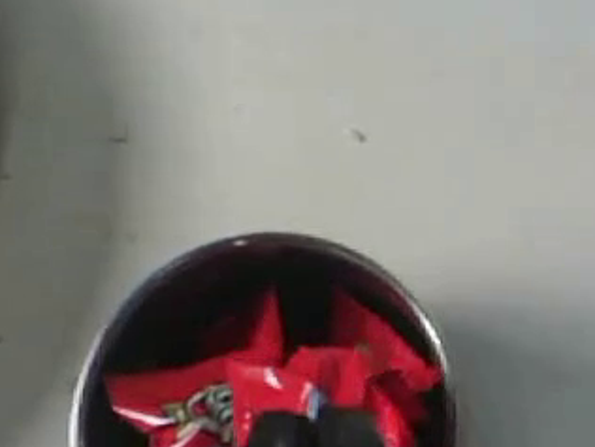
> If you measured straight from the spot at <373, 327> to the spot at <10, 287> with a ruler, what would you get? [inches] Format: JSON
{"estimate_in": 4.7}
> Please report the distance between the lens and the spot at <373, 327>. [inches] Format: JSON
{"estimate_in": 6.9}
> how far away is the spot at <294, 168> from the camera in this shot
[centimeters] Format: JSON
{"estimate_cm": 25.3}
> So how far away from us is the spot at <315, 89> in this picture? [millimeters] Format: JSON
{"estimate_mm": 259}
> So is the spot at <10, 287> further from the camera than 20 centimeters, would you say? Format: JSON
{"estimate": true}
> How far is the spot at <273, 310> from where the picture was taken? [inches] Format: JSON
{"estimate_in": 6.9}
